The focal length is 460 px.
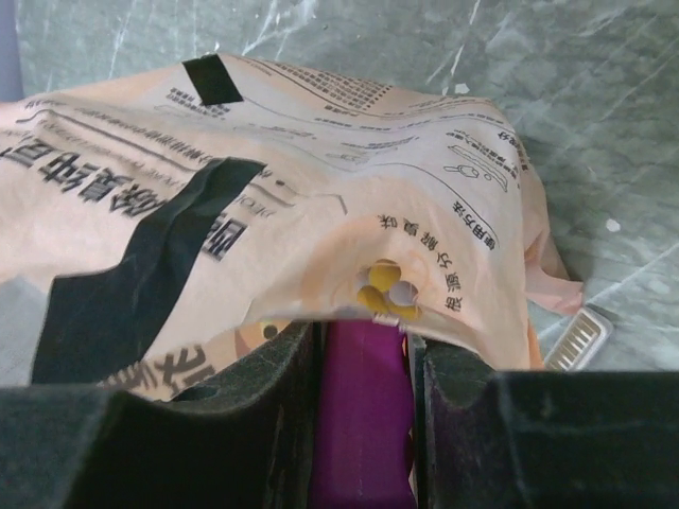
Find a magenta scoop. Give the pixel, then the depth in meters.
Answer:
(363, 425), 0.092 meters

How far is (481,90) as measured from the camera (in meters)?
0.250

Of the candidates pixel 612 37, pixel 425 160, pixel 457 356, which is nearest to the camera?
pixel 457 356

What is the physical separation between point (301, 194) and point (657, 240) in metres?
0.193

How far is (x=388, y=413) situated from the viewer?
9.5 centimetres

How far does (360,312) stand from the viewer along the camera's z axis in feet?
0.369

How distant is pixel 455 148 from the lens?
0.151 m

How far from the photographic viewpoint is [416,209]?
0.122 m

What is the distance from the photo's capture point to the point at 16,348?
0.110 meters

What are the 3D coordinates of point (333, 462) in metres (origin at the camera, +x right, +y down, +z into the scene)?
(-0.001, 0.039, 0.087)

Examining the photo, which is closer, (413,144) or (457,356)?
(457,356)

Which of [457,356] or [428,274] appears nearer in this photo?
[457,356]

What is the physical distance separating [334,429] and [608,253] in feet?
0.677

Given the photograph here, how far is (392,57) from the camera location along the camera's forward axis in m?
0.277

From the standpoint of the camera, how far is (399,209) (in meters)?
0.121

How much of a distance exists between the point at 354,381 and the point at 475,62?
0.212m

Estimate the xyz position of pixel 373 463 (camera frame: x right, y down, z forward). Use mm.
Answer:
(7, 40, 87)

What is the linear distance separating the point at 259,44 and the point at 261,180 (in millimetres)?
243
